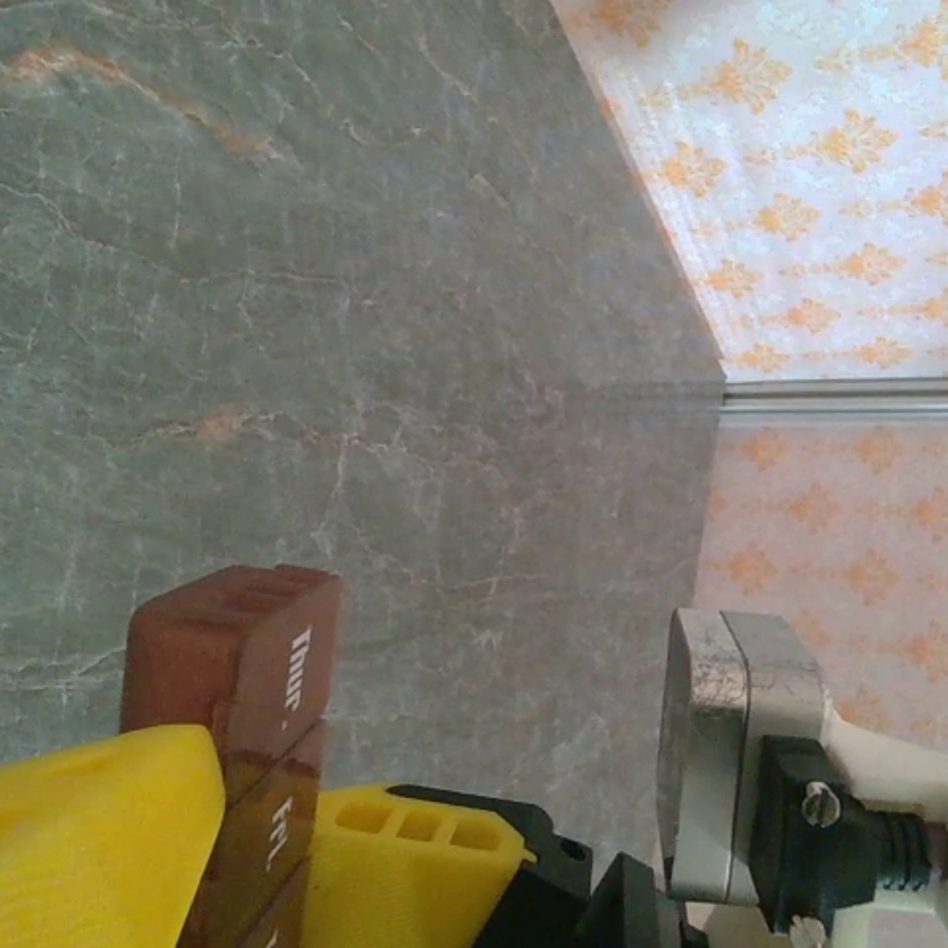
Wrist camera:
- How far off is the containers at (x=245, y=662) from the hand's fingertips?
- 5.5 centimeters
